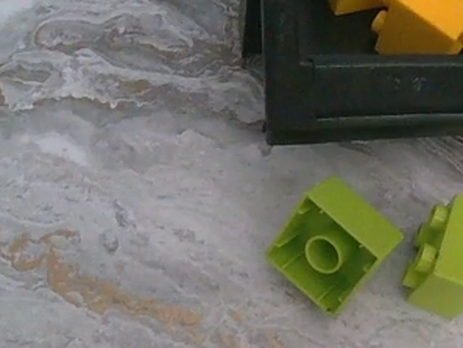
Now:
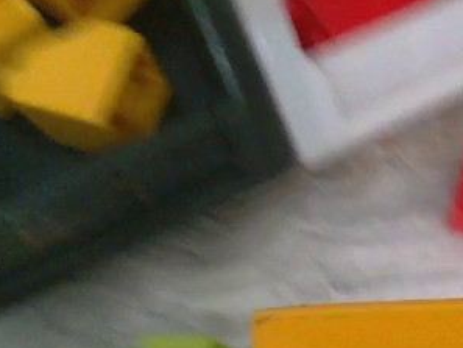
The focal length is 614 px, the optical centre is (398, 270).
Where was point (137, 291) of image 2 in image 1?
[408, 177]
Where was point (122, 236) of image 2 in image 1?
[452, 120]
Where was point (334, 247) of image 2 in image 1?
out of view
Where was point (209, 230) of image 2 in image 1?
out of view
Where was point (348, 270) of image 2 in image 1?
out of view
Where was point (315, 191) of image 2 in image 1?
out of view
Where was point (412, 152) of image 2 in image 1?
out of view
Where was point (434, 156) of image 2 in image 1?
out of view
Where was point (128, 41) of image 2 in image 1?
out of view
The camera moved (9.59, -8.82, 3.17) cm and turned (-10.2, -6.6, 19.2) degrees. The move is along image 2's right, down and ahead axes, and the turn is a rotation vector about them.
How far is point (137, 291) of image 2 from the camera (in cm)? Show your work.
Match in image 1: (408, 177)
Lens distortion: small
Without the rotation = (408, 177) rotated by (10.2, 6.6, -19.2) degrees = (428, 52)
Disparity in x = 428 - 137 = 291 px
Pixels from centre = 428 - 398 = 30 px
Depth = (focal length * move right - pixels from centre * move ahead) / disparity = (614 * 9.59 - 30 * 3.17) / 291 = (5888.26 - 95.1) / 291 = 5793.16 / 291 = 19.9 cm
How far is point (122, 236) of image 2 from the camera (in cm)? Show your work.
Match in image 1: (452, 120)
Lens distortion: small
Without the rotation = (452, 120) rotated by (10.2, 6.6, -19.2) degrees = (453, -26)
Disparity in x = 453 - 122 = 331 px
Pixels from centre = 453 - 398 = 55 px
Depth = (focal length * move right - pixels from centre * move ahead) / disparity = (614 * 9.59 - 55 * 3.17) / 331 = (5888.26 - 174.35) / 331 = 5713.91 / 331 = 17.3 cm
